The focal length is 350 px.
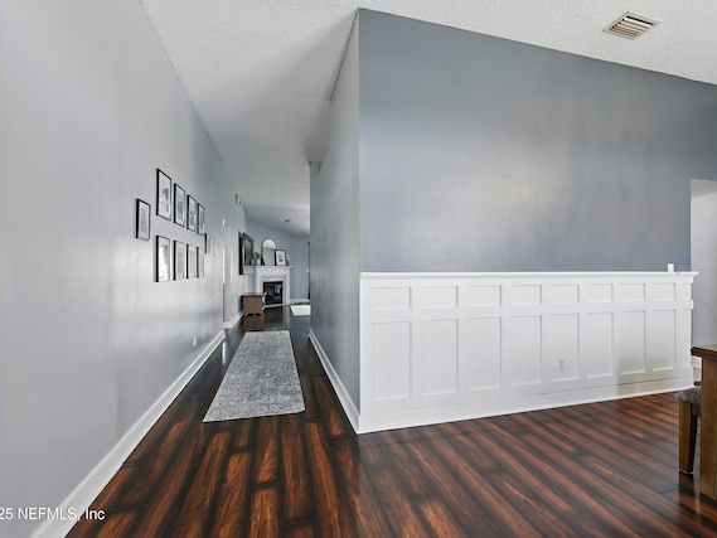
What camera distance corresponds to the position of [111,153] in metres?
1.98

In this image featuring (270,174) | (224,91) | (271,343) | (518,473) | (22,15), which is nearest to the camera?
(22,15)

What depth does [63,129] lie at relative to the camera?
154 centimetres

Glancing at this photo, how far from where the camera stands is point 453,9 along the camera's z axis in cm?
242

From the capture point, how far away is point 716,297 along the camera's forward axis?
11.9 ft

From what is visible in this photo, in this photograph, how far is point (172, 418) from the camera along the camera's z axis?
2648 millimetres

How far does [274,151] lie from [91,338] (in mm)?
4352

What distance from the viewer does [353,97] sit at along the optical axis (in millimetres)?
2659

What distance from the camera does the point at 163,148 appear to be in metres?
2.91

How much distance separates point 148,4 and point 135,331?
2.24 metres

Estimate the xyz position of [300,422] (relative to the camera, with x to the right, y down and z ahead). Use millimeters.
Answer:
(-417, 1119, 2540)

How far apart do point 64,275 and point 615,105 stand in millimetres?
4159

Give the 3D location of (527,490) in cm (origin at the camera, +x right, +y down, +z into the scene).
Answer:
(85, 111, 171)

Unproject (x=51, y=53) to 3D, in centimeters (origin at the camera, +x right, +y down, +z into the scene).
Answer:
(-125, -88, 146)

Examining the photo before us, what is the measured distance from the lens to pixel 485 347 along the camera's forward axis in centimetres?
263

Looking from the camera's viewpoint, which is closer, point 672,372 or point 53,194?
point 53,194

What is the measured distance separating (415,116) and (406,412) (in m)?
2.16

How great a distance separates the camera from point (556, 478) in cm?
180

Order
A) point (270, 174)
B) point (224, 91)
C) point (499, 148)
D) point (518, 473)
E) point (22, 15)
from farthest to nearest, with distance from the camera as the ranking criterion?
point (270, 174), point (224, 91), point (499, 148), point (518, 473), point (22, 15)

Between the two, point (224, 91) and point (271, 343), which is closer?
point (224, 91)

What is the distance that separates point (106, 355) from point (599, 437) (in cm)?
302

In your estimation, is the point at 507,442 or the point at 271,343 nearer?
the point at 507,442

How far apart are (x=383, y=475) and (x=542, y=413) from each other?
1510 mm
